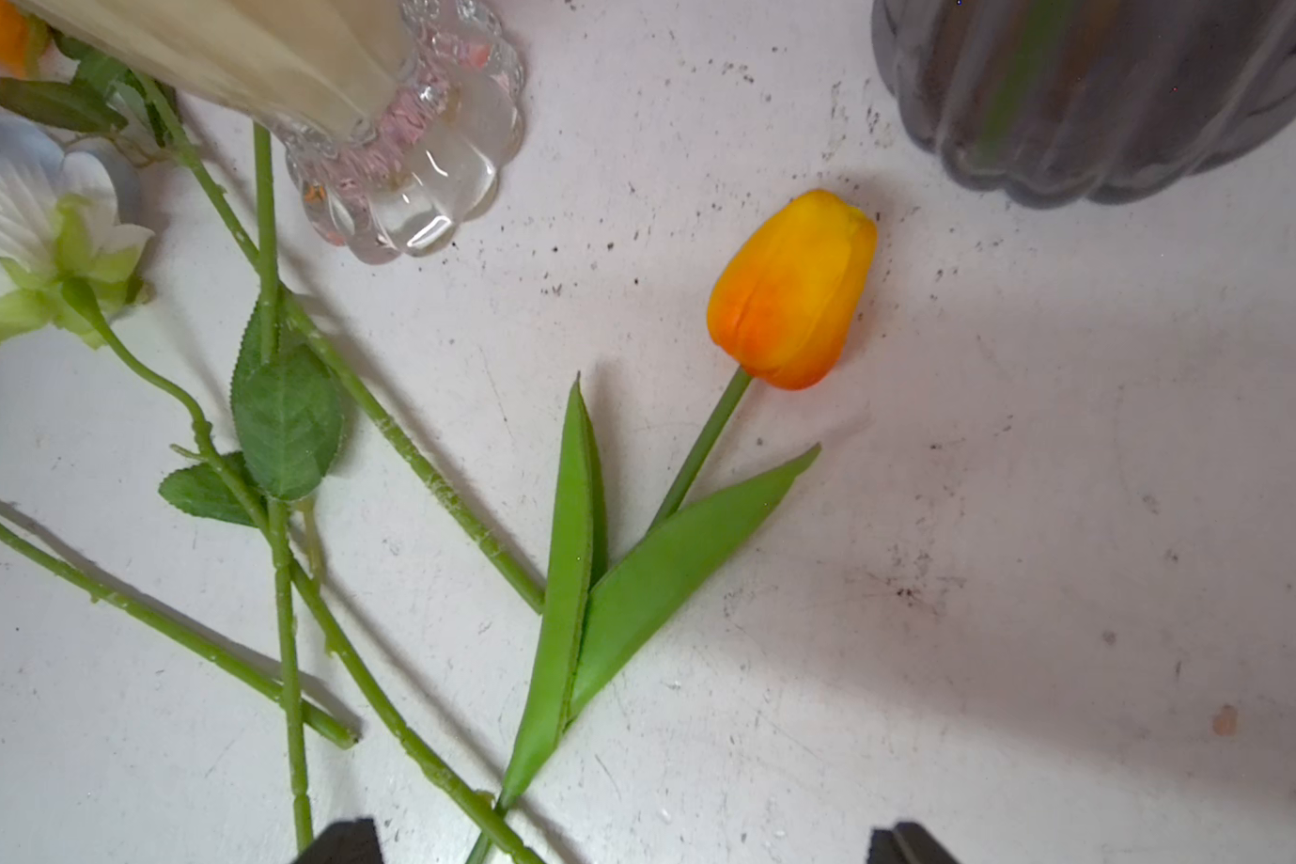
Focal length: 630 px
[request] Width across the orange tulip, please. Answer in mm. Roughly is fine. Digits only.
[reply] 32
